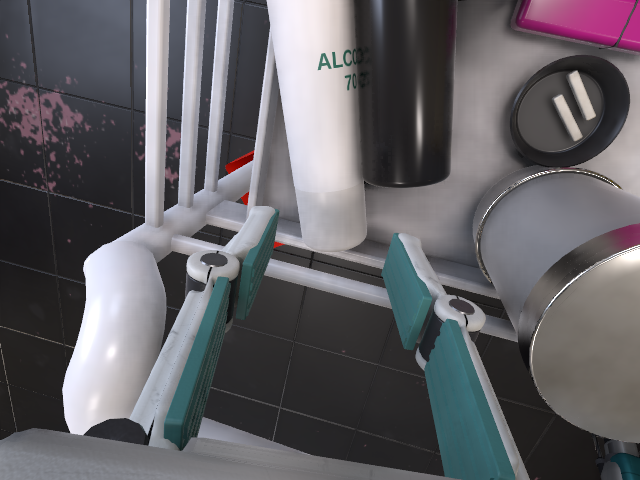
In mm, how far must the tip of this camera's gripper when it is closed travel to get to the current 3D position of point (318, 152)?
63

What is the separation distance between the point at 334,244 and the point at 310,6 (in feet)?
0.400

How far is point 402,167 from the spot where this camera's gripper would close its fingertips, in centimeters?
6.3

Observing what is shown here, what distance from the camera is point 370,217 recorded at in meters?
0.260

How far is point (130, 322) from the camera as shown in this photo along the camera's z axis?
0.476 ft

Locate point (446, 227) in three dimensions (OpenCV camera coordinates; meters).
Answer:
(0.084, -0.008, 0.253)

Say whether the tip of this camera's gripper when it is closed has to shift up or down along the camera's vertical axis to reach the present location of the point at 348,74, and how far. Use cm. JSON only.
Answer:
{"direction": "up", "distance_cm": 9.2}

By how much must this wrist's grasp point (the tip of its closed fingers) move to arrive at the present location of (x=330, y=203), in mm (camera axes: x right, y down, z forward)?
(0, -29, 42)

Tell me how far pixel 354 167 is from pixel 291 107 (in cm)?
4.7

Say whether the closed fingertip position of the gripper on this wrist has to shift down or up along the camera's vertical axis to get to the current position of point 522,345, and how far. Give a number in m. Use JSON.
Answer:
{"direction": "down", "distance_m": 0.031}

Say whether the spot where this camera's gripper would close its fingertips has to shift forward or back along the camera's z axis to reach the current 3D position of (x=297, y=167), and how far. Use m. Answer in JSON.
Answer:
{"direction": "forward", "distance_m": 0.041}

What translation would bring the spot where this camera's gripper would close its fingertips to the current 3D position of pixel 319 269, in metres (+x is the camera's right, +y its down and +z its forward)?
(-0.007, 0.074, 0.894)

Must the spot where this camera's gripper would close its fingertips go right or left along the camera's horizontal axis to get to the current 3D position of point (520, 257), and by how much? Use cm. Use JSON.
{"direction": "right", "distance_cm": 8.0}

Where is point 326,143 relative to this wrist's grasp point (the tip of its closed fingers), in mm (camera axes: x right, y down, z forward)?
(-2, -59, 27)

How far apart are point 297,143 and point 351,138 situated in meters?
0.029

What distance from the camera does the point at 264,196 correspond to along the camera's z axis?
0.875ft

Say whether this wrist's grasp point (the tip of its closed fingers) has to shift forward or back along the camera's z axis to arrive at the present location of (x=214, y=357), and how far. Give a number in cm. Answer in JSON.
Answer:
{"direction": "back", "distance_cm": 6.7}

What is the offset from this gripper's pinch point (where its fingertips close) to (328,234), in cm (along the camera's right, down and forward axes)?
(0.0, -1.2, 5.1)

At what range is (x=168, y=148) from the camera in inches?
39.48

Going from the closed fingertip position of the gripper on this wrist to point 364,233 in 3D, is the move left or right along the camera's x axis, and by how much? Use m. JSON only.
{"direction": "right", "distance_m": 0.022}
